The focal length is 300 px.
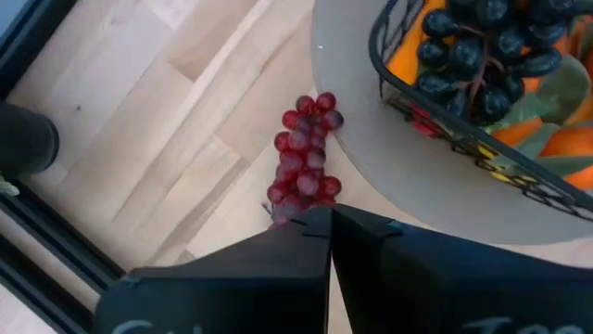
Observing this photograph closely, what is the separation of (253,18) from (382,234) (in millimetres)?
283

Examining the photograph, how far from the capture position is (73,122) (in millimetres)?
294

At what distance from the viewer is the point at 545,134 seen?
7.23 inches

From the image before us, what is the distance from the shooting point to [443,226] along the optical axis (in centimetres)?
27.8

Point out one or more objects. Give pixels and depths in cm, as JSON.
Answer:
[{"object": "mat", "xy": [389, 176], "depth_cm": 28.0}]

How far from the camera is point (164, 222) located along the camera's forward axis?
0.289m

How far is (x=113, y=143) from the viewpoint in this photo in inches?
11.52

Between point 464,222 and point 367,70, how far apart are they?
168mm

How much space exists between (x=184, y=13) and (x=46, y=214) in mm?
238

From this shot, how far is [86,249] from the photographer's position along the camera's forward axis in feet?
0.935

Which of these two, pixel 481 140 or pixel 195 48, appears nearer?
pixel 481 140

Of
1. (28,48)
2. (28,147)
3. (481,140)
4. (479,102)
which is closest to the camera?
(481,140)

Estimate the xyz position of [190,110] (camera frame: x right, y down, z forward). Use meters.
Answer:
(-0.105, -0.057, 0.290)

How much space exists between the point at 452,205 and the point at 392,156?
0.237ft

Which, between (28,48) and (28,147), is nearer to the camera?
(28,147)

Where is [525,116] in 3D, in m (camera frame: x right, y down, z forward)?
(0.138, -0.033, 0.181)

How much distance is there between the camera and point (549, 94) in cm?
19.7

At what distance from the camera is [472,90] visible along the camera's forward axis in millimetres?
185
